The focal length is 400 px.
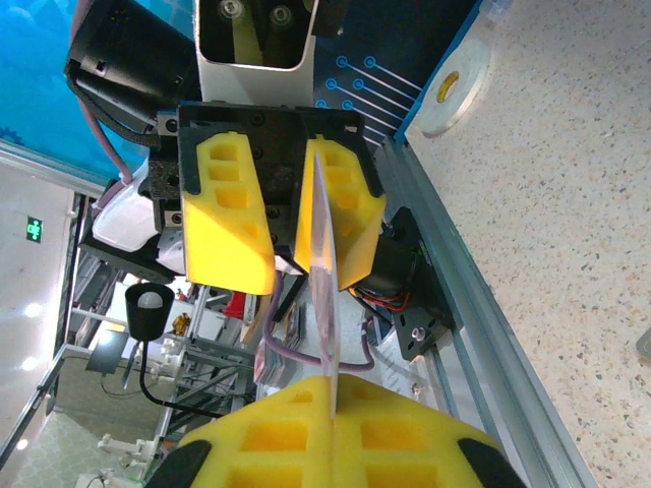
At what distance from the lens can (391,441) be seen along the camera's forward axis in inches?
2.80

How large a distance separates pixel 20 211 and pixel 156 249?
4.609 metres

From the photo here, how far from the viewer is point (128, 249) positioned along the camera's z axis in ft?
1.515

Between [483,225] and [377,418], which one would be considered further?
[483,225]

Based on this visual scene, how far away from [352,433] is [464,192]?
1.274ft

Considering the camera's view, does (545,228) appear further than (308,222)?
Yes

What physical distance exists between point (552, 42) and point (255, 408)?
430 millimetres

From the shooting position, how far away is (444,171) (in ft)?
1.539

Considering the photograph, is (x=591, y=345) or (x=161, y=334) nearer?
(x=591, y=345)

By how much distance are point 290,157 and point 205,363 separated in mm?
3672

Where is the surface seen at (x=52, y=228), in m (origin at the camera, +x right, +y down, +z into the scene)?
(-2.936, -0.213, 4.215)

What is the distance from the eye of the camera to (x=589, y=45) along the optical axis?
0.322 m

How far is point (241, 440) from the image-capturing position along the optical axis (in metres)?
0.066

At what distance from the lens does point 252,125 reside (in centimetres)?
17.1

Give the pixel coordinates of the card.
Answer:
(326,294)

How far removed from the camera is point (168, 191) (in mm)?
180

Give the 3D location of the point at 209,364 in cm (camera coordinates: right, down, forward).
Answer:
(-106.7, 105.4, 359.2)

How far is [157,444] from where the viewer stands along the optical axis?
8.423ft
